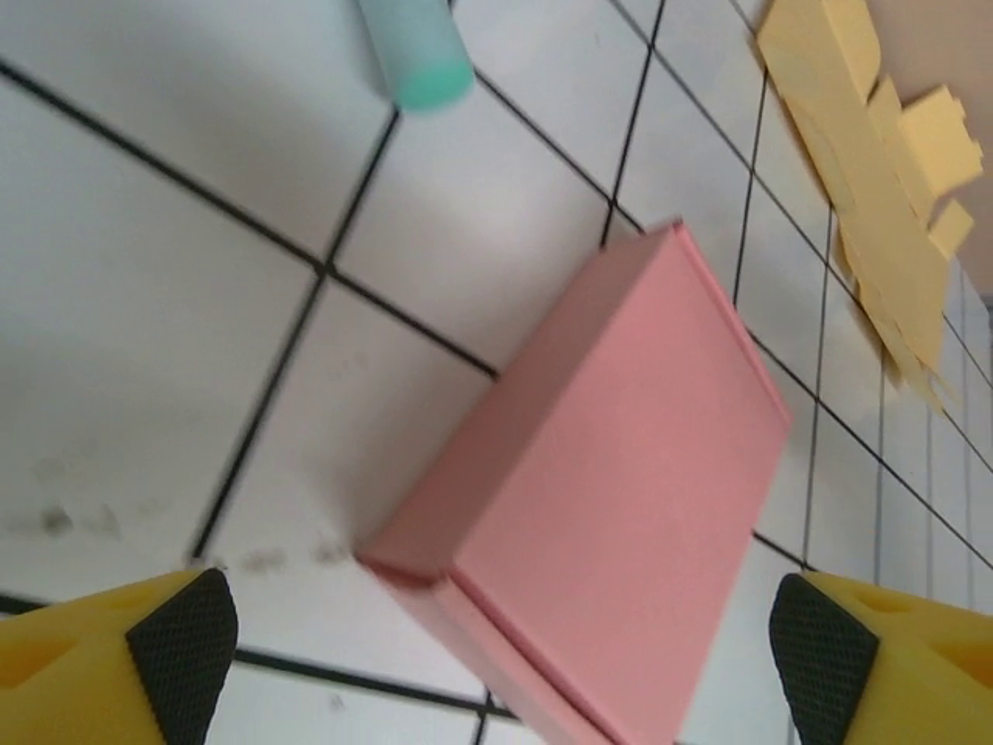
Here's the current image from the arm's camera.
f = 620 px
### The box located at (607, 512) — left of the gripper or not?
no

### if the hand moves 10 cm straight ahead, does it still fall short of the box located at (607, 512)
no

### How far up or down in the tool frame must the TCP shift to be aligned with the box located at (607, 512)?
down by 4.2 cm

